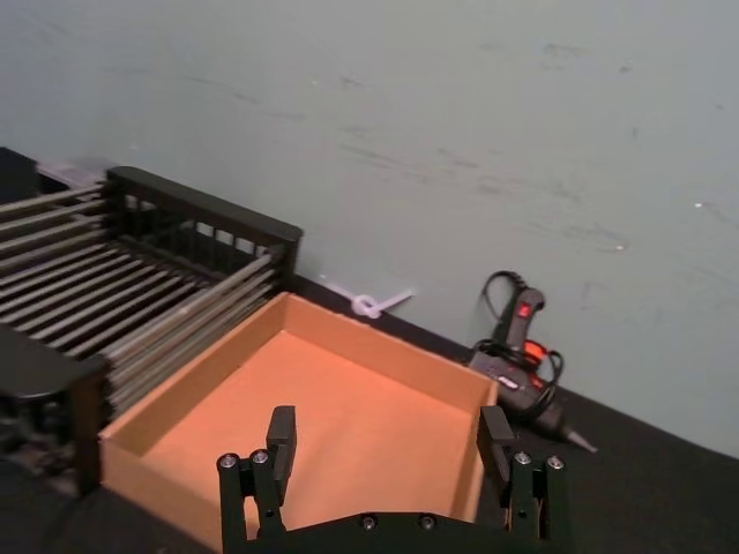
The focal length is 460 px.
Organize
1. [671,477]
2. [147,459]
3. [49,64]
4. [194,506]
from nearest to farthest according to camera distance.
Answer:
[194,506] < [147,459] < [671,477] < [49,64]

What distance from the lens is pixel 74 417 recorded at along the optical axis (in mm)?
220

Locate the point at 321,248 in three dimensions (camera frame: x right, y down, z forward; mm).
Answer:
(-57, -39, 512)

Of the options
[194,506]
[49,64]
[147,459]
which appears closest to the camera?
[194,506]

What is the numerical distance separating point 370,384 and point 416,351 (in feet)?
0.16

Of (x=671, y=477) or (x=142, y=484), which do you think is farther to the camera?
(x=671, y=477)

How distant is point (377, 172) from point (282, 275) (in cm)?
13.8

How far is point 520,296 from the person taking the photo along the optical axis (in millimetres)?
407

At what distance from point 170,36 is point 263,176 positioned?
0.18m

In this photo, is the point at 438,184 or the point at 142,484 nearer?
the point at 142,484

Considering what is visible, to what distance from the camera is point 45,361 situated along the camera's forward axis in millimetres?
214

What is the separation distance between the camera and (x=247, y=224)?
41.5 cm

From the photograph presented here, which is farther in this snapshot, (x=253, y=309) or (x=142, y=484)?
(x=253, y=309)

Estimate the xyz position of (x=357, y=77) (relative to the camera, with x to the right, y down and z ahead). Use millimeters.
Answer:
(-14, -193, 423)

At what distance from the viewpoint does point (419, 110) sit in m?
0.41

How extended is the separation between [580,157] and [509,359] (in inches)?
6.95

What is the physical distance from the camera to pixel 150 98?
53.9 cm

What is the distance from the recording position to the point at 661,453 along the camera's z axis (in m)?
0.40

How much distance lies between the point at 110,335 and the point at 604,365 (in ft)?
1.41

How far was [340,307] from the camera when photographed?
1.621 ft

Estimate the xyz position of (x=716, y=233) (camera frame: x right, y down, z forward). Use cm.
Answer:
(26.5, -3.9, 34.7)

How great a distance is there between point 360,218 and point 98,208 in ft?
0.85

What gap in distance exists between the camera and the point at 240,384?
0.35 metres
